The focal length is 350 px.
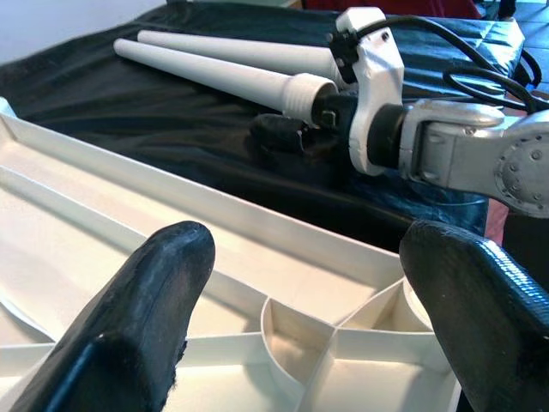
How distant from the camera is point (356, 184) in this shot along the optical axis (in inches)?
9.99

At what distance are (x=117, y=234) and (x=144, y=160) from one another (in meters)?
0.099

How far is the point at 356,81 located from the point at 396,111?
3.6cm

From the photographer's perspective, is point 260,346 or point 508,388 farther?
point 260,346

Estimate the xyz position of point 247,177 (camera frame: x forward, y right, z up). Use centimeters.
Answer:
(26.8, -2.4, 2.0)

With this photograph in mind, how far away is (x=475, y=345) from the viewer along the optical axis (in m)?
0.069

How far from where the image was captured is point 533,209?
0.189 metres

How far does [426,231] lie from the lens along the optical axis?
8.8cm

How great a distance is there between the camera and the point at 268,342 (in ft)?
0.545

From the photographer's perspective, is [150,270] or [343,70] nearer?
[150,270]

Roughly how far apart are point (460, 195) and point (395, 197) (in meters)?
0.044

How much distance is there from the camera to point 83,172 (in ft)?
0.994

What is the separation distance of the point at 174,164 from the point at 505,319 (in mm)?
274

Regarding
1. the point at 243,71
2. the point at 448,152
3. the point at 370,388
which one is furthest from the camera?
the point at 243,71

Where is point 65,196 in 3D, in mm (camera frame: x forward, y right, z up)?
(250, -153, 5)

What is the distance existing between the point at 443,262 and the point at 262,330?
0.346 feet

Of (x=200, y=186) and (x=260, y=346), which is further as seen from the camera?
(x=200, y=186)

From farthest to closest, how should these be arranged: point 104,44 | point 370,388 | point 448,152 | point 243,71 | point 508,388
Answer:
point 104,44 → point 243,71 → point 448,152 → point 370,388 → point 508,388

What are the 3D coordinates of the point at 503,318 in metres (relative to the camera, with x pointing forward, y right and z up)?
(0.062, 0.040, -0.020)

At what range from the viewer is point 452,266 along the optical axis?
0.078 meters

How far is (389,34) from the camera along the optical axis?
22.9 cm

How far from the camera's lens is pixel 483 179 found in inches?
7.90

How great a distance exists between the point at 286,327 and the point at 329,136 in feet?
0.476
